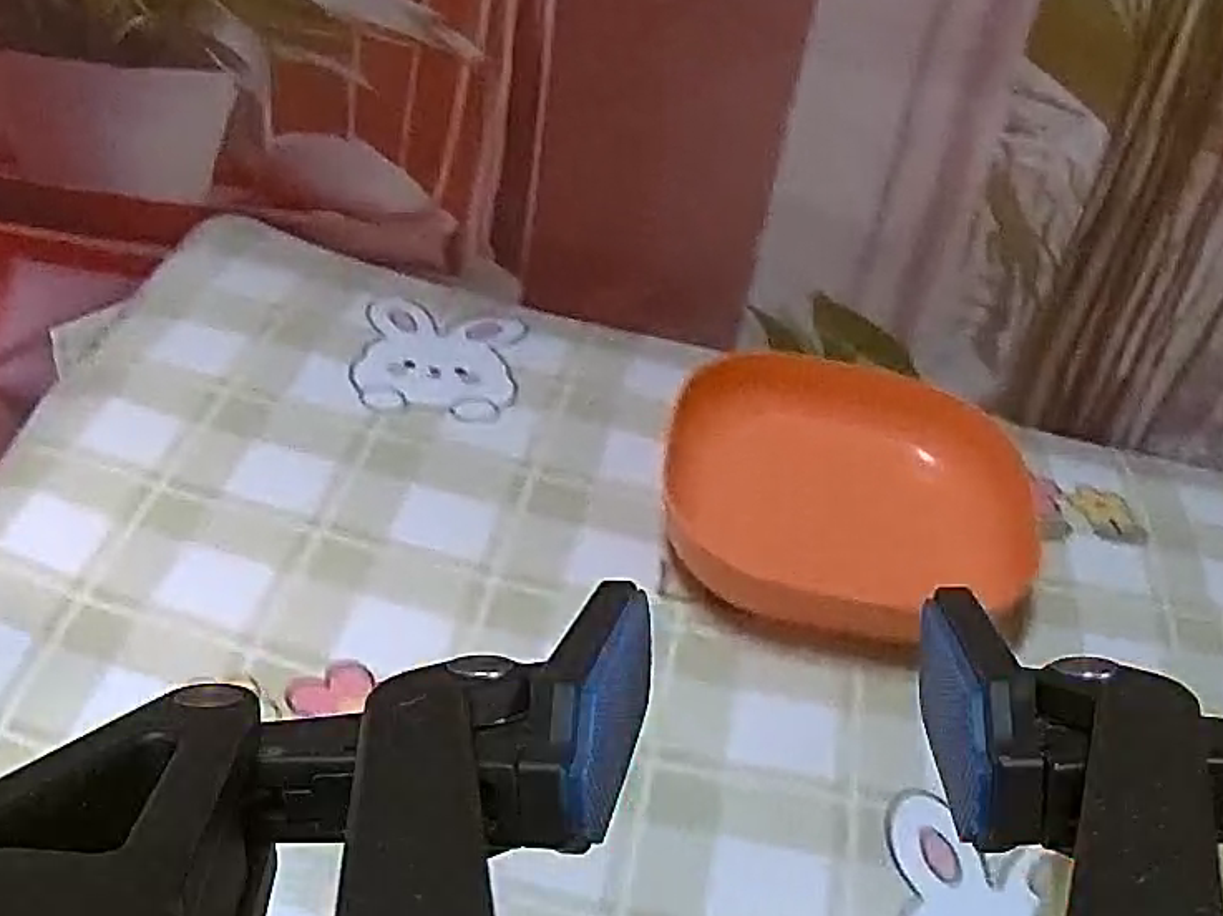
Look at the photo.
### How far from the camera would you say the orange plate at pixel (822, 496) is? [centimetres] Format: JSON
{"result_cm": 50.6}

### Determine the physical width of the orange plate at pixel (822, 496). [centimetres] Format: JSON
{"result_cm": 14.9}

